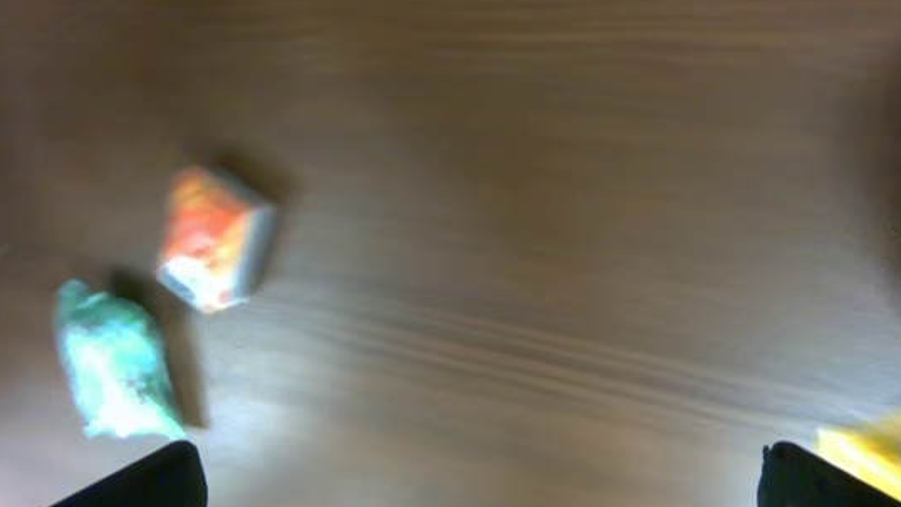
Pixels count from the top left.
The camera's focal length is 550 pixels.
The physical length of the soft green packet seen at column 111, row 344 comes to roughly 4 inches.
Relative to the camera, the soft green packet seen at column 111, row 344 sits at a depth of 15 inches.
